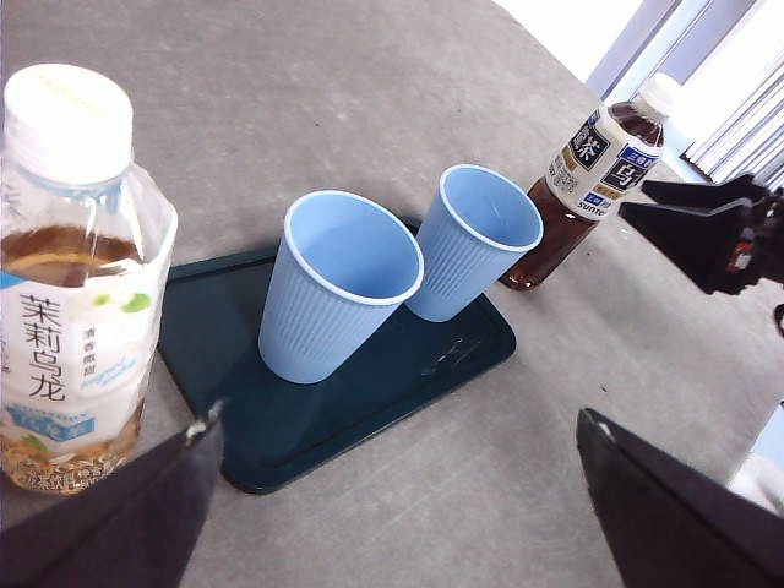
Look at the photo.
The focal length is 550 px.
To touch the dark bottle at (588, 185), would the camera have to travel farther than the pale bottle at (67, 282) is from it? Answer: yes
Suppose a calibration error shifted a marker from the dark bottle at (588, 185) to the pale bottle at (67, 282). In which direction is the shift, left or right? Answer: left
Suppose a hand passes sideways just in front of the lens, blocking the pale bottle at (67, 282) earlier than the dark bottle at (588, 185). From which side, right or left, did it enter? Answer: left
